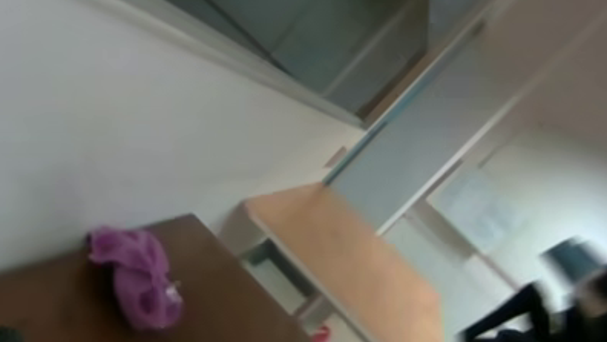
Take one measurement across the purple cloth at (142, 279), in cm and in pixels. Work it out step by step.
Physical size ~ 18.6 cm
Edges: (110, 227), (171, 326)
Size in pixels = sqrt((171 - 110)**2 + (326 - 227)**2) = 116 px
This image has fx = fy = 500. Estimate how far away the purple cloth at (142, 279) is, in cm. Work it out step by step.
Depth = focal length * physical size / size in pixels = 500 * 18.6 / 116 = 80.2 cm
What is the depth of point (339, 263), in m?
1.605
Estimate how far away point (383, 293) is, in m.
1.673
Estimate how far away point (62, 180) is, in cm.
60.1
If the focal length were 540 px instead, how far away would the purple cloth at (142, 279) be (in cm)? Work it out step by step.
Depth = focal length * physical size / size in pixels = 540 * 18.6 / 116 = 86.6 cm
